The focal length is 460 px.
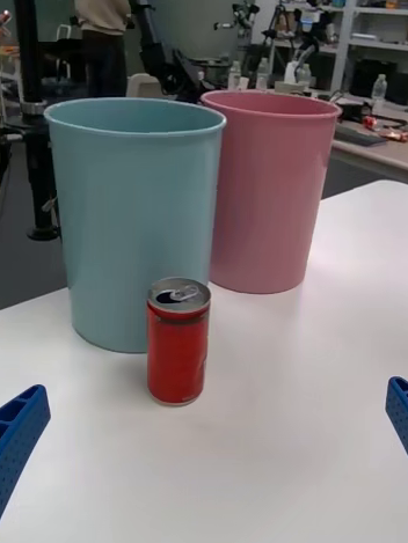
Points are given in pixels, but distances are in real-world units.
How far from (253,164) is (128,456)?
314 millimetres

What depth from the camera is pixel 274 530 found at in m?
0.305

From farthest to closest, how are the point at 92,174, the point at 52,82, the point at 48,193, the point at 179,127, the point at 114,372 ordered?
the point at 52,82, the point at 48,193, the point at 179,127, the point at 114,372, the point at 92,174

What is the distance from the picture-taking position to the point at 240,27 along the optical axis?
280.15 inches

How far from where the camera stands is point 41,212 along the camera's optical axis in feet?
2.880

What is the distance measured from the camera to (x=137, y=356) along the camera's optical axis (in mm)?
465

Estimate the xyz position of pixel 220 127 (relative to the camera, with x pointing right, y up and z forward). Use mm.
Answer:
(15, 126, 397)

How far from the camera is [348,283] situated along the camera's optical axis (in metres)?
0.615

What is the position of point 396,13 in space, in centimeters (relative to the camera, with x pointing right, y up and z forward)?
(265.8, 356.5, 608.4)

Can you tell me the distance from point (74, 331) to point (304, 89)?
7.206 ft

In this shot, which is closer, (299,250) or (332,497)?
(332,497)

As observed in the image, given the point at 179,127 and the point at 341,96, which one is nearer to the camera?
the point at 179,127

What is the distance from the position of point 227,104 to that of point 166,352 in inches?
14.09

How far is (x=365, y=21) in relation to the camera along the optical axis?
6.551 meters

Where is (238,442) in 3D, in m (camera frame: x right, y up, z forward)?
(0.028, -0.140, 0.371)

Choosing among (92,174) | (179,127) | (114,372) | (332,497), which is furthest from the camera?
(179,127)

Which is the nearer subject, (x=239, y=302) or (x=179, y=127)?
(x=179, y=127)

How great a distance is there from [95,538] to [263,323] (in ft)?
0.949

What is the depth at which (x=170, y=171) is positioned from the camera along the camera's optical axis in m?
0.374

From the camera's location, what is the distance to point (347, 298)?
1.907 feet

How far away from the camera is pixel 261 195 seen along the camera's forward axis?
19.96 inches

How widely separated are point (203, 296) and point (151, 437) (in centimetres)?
12.2

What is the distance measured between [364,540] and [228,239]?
0.340m
